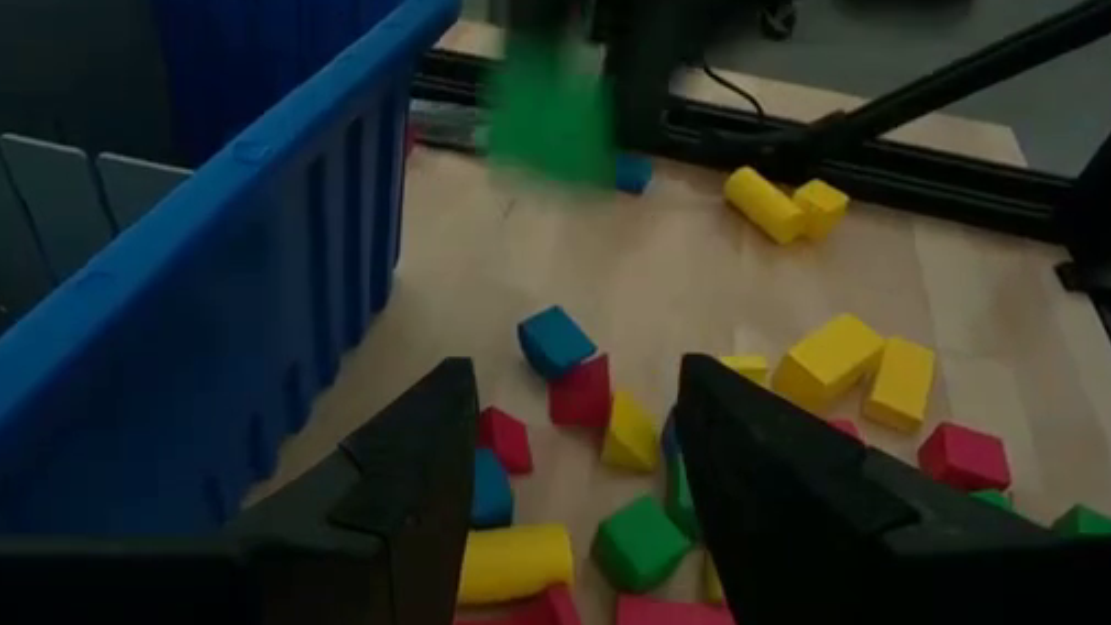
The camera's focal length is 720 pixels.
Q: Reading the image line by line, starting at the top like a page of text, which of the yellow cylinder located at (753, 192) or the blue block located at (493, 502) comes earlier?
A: the yellow cylinder
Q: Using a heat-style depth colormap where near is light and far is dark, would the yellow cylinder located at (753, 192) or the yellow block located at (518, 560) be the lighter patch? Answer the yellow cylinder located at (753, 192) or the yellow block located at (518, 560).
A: the yellow block
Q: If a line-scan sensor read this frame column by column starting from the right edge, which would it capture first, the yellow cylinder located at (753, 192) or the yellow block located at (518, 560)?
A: the yellow cylinder
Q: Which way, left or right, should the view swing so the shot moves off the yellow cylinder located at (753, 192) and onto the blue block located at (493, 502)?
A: left
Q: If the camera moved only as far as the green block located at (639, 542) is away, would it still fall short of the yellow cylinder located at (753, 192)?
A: yes
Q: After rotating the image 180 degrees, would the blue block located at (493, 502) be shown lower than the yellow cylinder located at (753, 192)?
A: no
